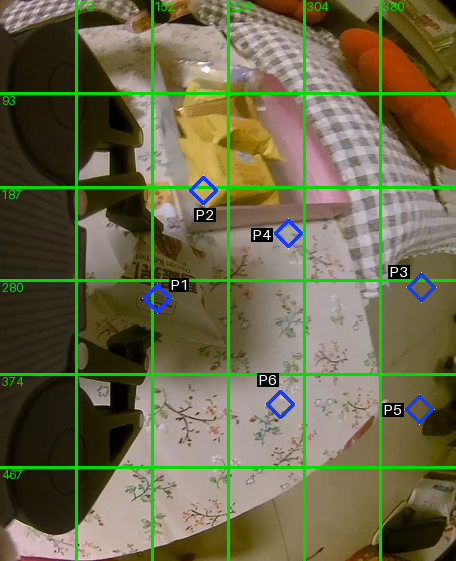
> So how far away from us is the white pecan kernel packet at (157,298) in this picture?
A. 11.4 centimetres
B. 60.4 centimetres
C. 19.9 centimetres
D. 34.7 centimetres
A
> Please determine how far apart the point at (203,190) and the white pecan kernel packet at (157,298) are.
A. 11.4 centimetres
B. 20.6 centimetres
A
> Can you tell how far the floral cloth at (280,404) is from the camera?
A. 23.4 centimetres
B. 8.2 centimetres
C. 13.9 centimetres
A
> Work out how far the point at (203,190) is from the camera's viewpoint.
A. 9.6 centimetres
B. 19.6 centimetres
B
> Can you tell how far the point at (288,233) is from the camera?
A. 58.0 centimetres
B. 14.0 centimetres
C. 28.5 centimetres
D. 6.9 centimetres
C
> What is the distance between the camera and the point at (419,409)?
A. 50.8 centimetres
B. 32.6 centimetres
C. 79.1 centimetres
C
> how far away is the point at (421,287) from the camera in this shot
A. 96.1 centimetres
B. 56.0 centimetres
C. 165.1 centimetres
A
